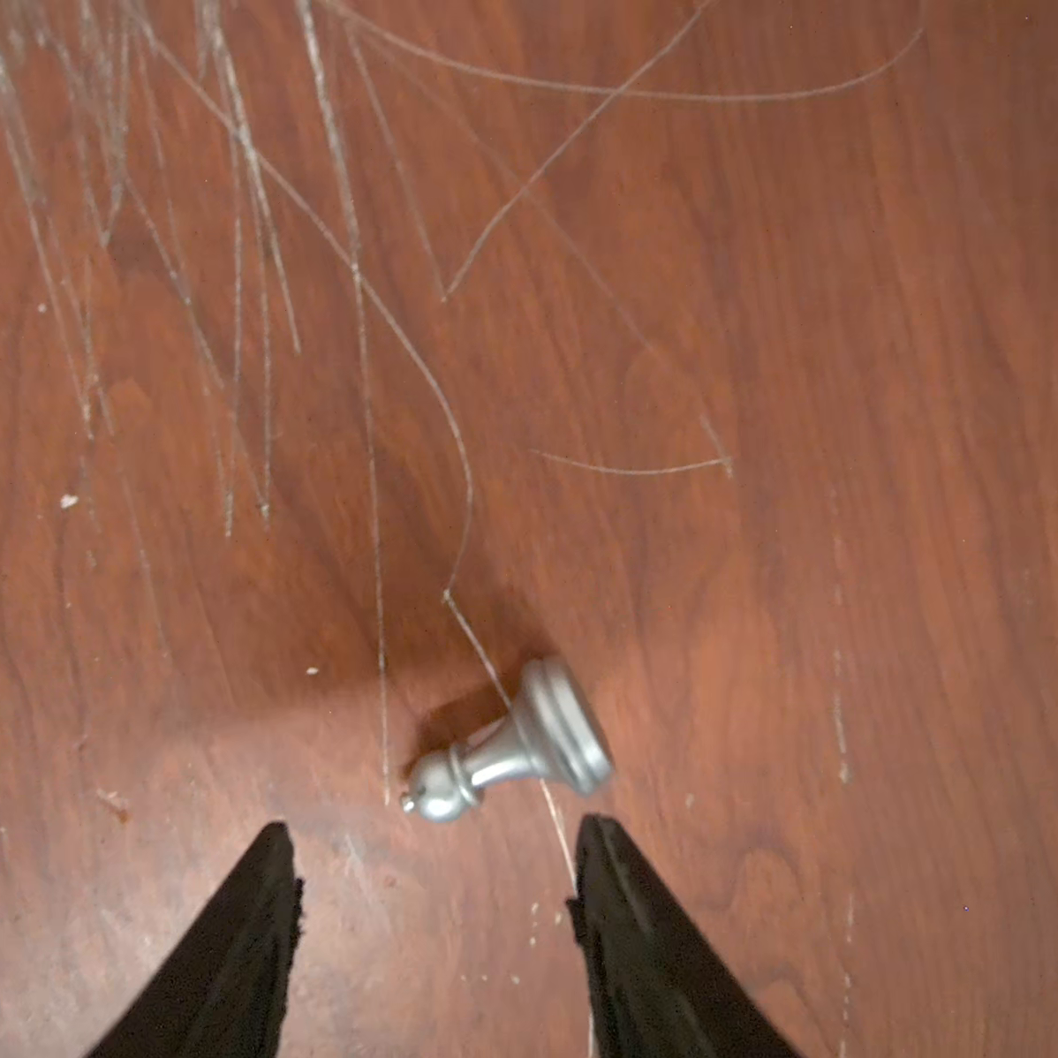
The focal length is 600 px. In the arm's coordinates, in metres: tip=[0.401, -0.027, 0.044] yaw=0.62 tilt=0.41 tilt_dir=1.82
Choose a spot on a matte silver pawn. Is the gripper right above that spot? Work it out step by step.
Matte silver pawn: at (547, 741)
Going straight down, the gripper lands at: (430, 775)
Offset right in the image ≈ 0.024 m
Offset up in the image ≈ 0.006 m
Image right, in the arm's axes = (cos(yaw), sin(yaw)) = (cos(0.62), sin(0.62)) = (0.814, 0.581)
Image up, in the arm's axes = (-sin(yaw), cos(yaw)) = (-0.581, 0.814)
Move = offset right * image right + offset up * image up = 0.024 * (0.814, 0.581) + 0.006 * (-0.581, 0.814) = (0.016, 0.019) m
Target = tip + move = (0.401, -0.027) + (0.016, 0.019) = (0.417, -0.008) m
Distance to move = sqrt(0.016^2 + 0.019^2) = 0.025 m
Lined up (within 0.02 m)? 0.025 >= 0.02, so no
